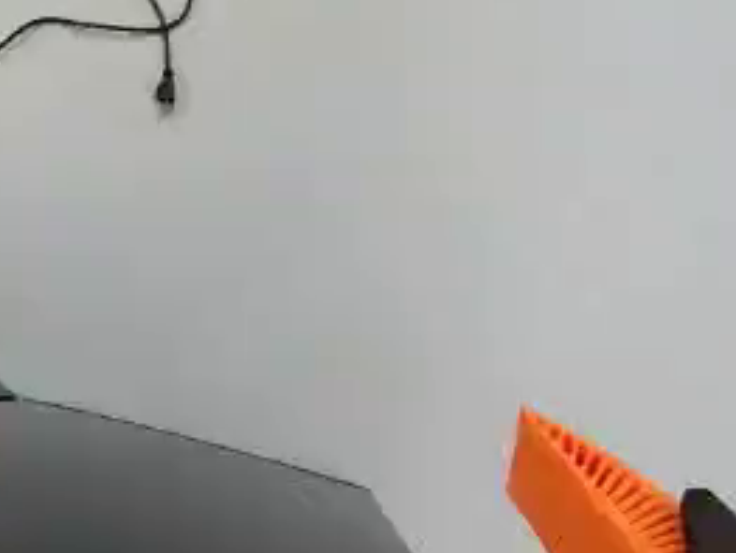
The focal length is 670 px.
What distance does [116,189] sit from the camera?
2.994ft

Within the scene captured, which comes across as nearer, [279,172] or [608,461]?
[608,461]

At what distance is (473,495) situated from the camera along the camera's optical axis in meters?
0.897

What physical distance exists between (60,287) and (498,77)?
2.252 feet

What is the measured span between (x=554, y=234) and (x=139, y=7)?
681mm

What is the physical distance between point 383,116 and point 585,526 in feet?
2.847

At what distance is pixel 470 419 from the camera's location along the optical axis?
0.916 m

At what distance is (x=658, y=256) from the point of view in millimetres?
987

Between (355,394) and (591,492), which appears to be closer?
(591,492)

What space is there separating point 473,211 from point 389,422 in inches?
12.22

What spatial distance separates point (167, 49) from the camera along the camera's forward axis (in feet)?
3.136

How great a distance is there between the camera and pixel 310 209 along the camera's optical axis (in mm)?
942

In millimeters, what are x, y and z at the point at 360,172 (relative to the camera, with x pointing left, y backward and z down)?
(11, -959, -144)

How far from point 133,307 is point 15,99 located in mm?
360

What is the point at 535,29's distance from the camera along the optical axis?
1023 mm

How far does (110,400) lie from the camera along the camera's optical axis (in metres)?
0.855

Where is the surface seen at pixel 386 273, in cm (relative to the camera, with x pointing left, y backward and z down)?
(-2.3, -93.8, -0.2)

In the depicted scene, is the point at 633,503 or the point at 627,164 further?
the point at 627,164

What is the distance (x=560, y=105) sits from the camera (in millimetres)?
1009

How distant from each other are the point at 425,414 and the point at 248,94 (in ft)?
1.670

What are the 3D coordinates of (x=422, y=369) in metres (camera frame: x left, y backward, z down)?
(-0.070, -0.921, 0.125)
